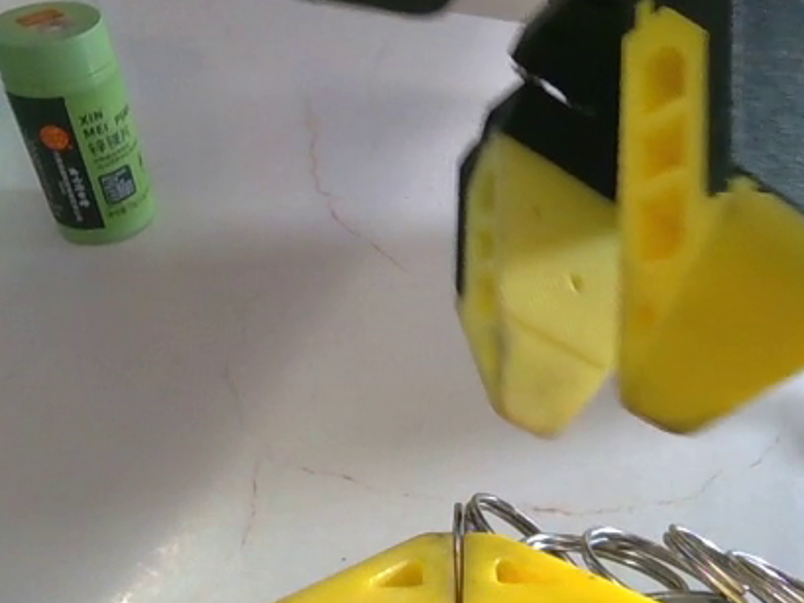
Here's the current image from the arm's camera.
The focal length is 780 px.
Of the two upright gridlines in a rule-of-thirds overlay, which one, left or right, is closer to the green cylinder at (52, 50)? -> left
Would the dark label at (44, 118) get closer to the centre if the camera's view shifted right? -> no
